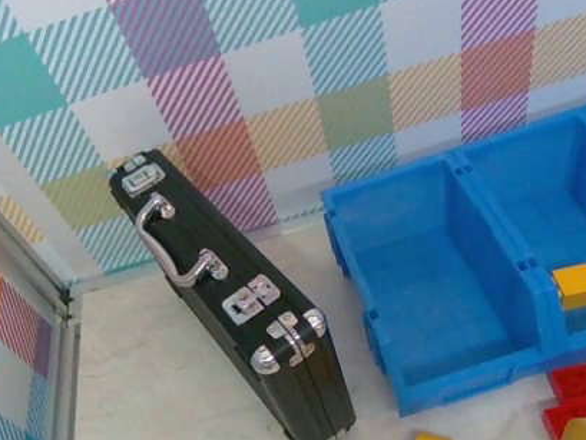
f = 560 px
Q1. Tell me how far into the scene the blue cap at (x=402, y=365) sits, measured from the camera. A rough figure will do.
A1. I can't tell, because I don't see any blue cap.

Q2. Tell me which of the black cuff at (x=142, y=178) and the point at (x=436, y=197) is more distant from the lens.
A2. I can't answer that: there isn't a black cuff in the photo.

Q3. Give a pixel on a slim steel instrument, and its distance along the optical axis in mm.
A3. There isn't a slim steel instrument in this view.

